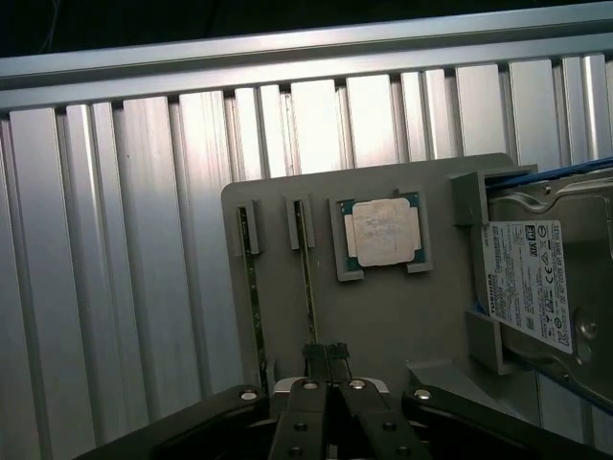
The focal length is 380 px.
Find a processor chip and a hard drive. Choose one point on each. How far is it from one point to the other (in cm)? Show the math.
Processor chip: pixel (383, 232), depth: about 24.8 cm
Hard drive: pixel (536, 287), depth: about 18.9 cm
Gap across the image: about 7.1 cm
Depth gap = 24.8 - 18.9 = 5.9 cm
Distance = sqrt(gap across the image^2 + depth gap^2) = sqrt(7.1^2 + 5.9^2) = 9.2 cm
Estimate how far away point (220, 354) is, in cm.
26.8
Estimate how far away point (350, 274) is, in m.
0.251
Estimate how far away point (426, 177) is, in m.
0.263
